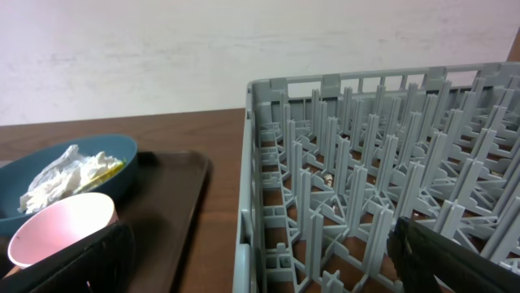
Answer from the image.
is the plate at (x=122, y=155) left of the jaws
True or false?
true
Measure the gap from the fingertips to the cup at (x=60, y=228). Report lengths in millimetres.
240 mm
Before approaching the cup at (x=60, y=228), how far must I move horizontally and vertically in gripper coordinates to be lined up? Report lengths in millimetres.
185 mm to the left and 100 mm down
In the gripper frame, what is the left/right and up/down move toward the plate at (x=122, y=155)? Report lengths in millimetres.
218 mm to the left and 116 mm down
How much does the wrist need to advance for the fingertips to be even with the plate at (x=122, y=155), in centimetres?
30 cm
